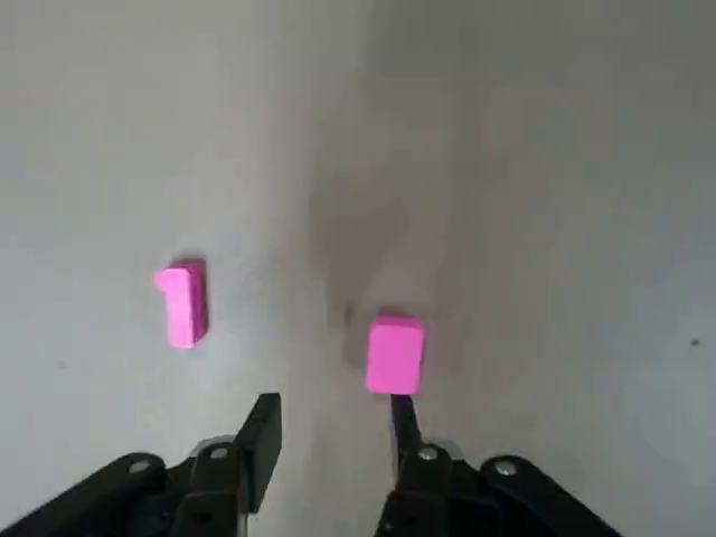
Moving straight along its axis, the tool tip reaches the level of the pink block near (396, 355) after 37 millimetres.
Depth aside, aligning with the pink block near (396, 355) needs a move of 24 millimetres right and 11 millimetres up.
